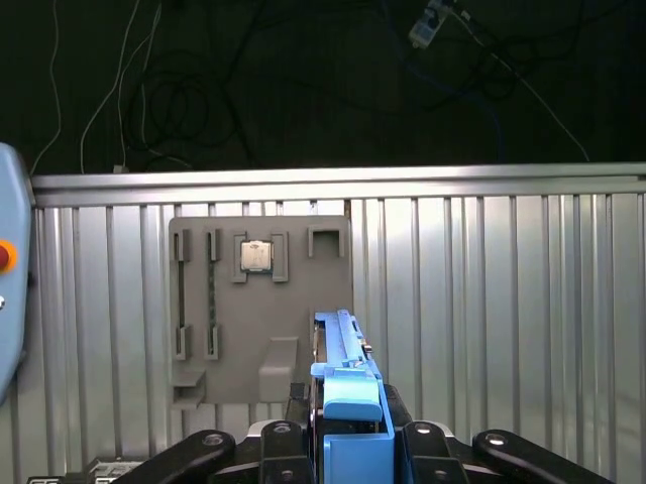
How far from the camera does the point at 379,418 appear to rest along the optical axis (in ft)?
0.406

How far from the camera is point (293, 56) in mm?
1286

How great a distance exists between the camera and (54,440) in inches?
18.14

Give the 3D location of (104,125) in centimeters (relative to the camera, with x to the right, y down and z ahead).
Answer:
(-70.6, -39.4, 127.6)

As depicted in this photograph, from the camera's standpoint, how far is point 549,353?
47.7 cm

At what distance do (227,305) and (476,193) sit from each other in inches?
12.59

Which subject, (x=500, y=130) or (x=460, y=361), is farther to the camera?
(x=500, y=130)

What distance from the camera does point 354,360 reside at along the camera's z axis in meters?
0.161

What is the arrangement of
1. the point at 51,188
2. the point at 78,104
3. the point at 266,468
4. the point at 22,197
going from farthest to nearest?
the point at 78,104 → the point at 51,188 → the point at 22,197 → the point at 266,468

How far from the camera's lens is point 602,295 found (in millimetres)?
478

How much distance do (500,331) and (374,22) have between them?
116.8 cm

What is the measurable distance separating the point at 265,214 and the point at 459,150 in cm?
104.0

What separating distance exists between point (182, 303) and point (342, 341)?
0.312 m

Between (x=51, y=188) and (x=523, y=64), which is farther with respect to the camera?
(x=523, y=64)

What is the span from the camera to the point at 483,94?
131.5cm

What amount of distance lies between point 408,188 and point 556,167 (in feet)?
0.592

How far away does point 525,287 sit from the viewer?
475 mm

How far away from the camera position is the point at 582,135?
133.2 cm

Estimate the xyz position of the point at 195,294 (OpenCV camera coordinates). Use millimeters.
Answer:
(-146, 54, 454)

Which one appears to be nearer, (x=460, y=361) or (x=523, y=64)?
(x=460, y=361)

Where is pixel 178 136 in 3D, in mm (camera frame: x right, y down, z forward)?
(-468, -358, 1282)

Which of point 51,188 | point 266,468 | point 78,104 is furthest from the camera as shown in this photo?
point 78,104

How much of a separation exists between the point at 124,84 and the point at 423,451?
1.469 m
